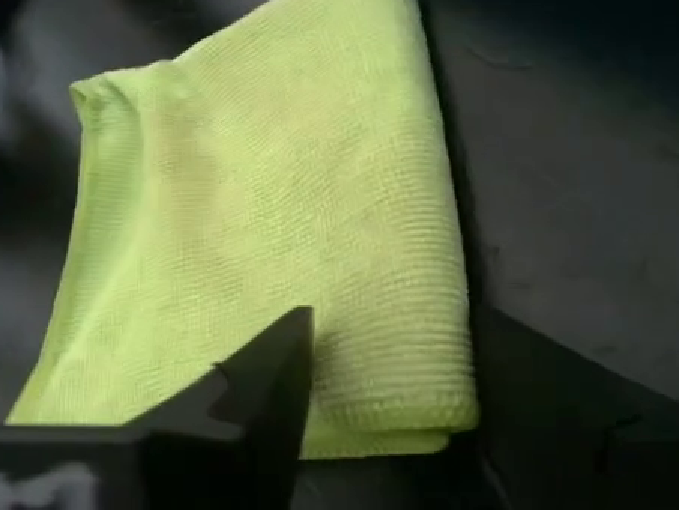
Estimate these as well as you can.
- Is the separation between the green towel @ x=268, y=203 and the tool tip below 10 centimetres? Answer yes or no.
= Yes
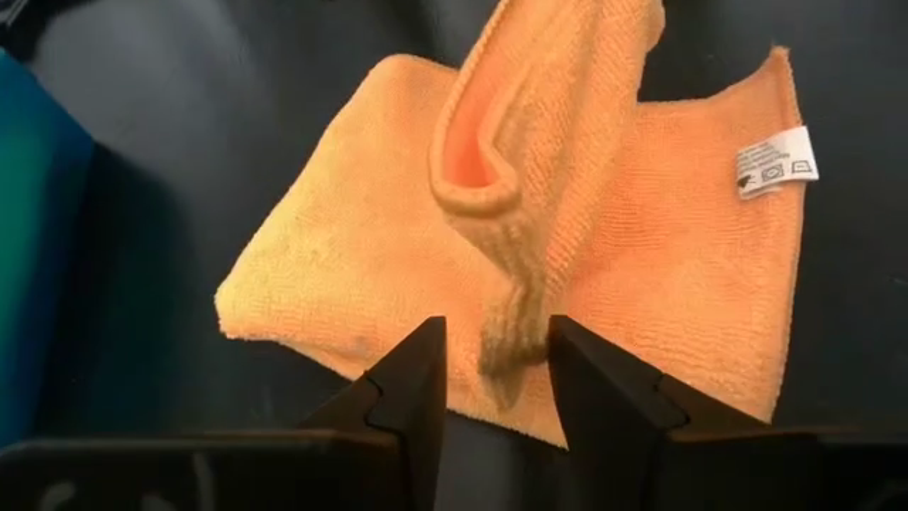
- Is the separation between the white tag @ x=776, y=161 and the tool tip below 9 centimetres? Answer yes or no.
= No
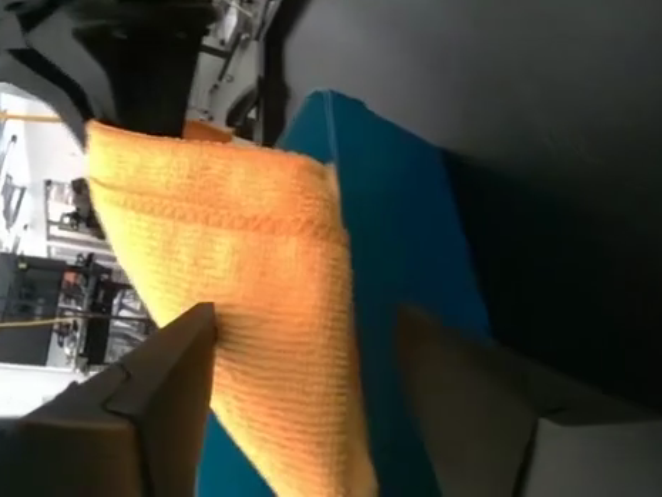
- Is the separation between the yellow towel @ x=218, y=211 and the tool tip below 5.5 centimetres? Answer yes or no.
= Yes
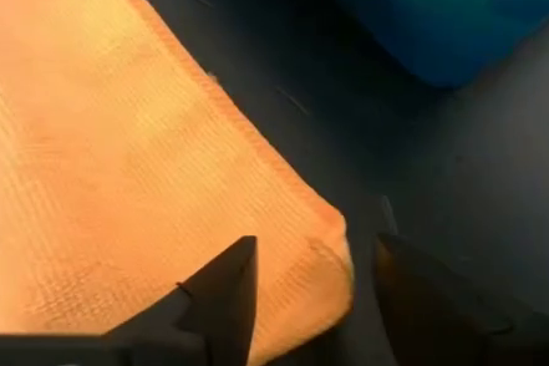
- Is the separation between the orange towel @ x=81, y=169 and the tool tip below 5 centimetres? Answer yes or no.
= No
